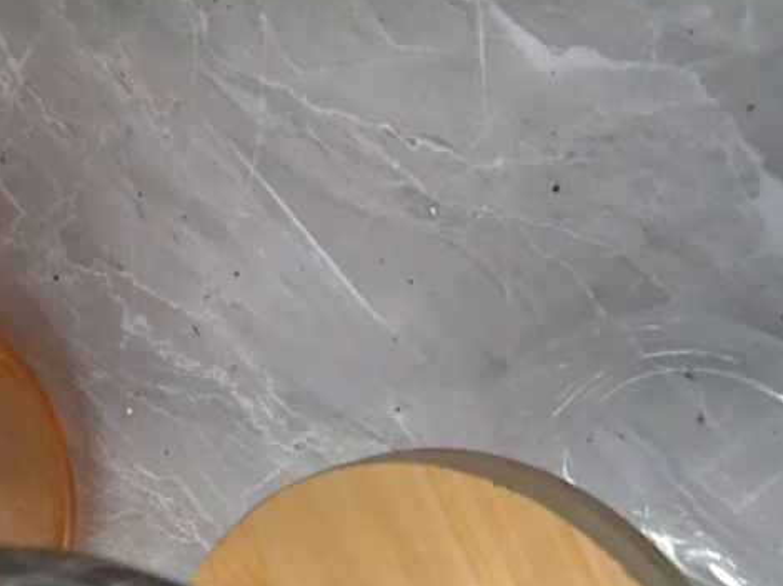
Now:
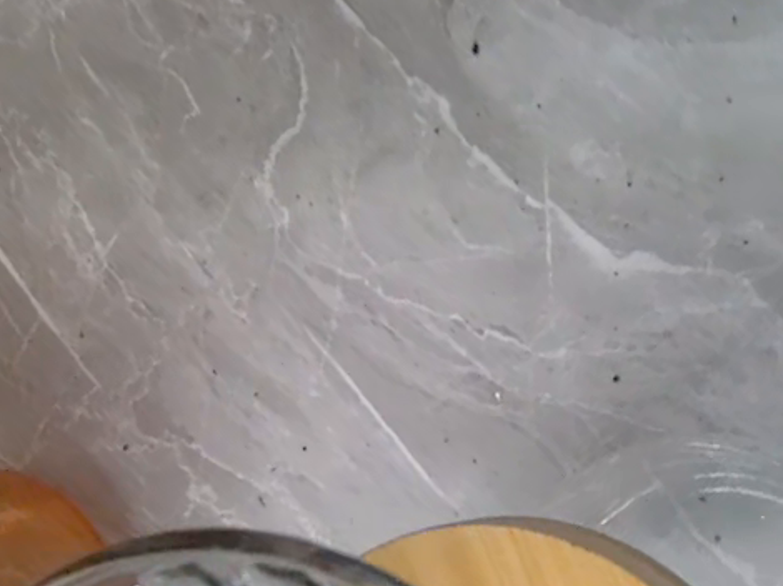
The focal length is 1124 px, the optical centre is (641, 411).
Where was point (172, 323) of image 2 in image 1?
[93, 143]
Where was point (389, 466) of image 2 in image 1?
[323, 290]
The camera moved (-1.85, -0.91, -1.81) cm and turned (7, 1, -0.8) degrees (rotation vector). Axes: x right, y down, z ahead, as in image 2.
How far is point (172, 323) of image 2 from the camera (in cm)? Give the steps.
Match in image 1: (93, 143)
Lens distortion: small, but non-square pixels can throw off triangulation
Depth ≈ 34.3 cm
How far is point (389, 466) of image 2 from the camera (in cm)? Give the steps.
Match in image 1: (323, 290)
Lens distortion: small
With the camera's turn undone = (323, 290) rotated by (-7, -1, 0.8) degrees = (304, 423)
Disparity in x = 304 - 389 = -85 px
Pixels from centre = 304 - 641 = -337 px
Depth = (focal length * move right - pixels from centre * move ahead) / disparity = (1124 * (-1.85) - (-337) * (-1.81)) / (-85) = (-2079.4 - 609.97) / (-85) = -2689.37 / (-85) = 31.6 cm
